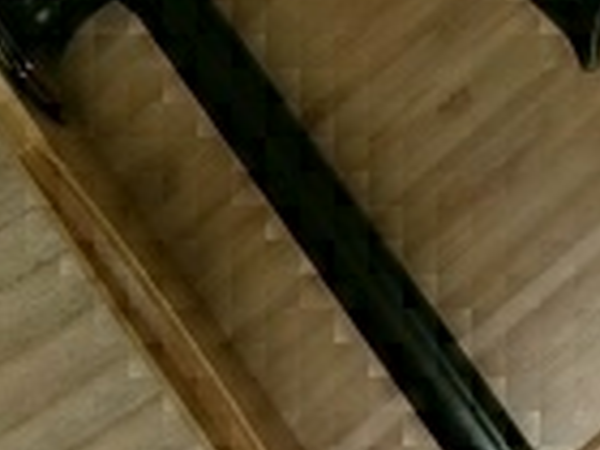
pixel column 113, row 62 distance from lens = 0.467 m.
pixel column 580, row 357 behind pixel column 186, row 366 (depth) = 0.061 m.
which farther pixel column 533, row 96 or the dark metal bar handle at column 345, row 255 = Pixel column 533, row 96.
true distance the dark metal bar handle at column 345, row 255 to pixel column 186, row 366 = 0.056 m.
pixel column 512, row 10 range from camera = 0.452 m.
